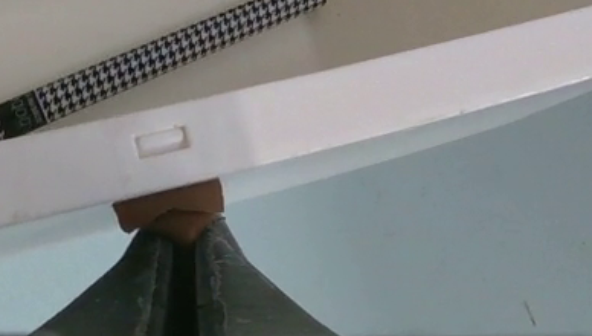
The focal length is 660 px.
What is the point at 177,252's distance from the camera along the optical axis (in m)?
0.113

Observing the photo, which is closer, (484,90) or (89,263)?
(484,90)

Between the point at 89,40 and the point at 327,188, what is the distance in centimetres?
12.4

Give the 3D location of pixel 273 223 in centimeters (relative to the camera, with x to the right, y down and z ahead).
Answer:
(-1.0, 2.2, 26.8)

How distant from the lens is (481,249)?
292mm

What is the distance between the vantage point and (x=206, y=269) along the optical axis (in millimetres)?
102

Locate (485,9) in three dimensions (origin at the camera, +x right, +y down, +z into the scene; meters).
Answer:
(0.056, -0.048, 0.206)

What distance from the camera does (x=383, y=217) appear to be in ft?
0.925

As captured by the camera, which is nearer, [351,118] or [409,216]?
[351,118]

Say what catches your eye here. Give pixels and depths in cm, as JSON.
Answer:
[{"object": "small brown handle", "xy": [165, 214], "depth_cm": 12.6}]

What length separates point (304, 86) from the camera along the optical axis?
0.115 meters

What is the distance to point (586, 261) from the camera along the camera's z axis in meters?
0.304

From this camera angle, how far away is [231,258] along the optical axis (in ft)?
0.359

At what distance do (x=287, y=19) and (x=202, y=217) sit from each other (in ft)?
0.318

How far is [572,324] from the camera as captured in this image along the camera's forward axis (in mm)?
298

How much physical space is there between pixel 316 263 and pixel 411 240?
4.2 cm

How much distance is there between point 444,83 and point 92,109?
11.0 centimetres

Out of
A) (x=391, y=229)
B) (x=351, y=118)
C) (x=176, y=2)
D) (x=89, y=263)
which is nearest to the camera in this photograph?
(x=351, y=118)
